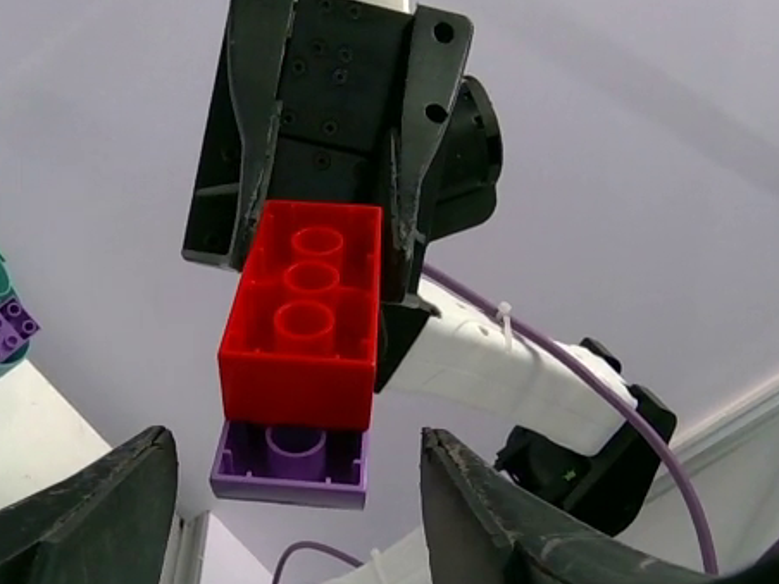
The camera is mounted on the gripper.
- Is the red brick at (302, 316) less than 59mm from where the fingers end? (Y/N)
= Y
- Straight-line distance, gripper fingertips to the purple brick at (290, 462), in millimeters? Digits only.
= 10
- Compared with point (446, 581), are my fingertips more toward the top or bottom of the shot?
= top
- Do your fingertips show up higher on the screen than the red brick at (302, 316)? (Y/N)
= N
